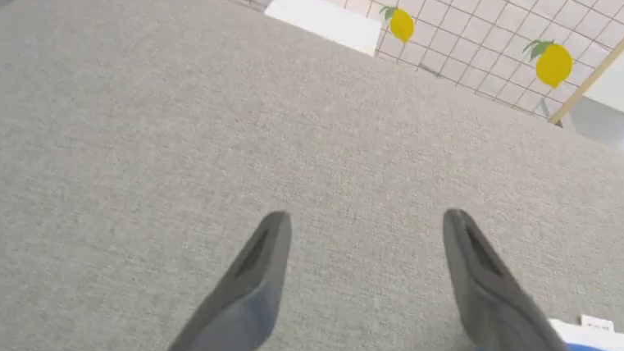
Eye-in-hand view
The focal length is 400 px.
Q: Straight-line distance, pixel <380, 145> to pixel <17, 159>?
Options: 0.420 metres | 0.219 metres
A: 0.219 metres
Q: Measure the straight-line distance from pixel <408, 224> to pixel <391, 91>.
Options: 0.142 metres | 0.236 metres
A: 0.142 metres
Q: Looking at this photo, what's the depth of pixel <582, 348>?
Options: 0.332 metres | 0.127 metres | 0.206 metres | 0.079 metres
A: 0.206 metres
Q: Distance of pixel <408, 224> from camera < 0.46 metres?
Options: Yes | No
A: Yes
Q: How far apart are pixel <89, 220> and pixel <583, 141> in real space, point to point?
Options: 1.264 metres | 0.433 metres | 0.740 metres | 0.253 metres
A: 0.433 metres
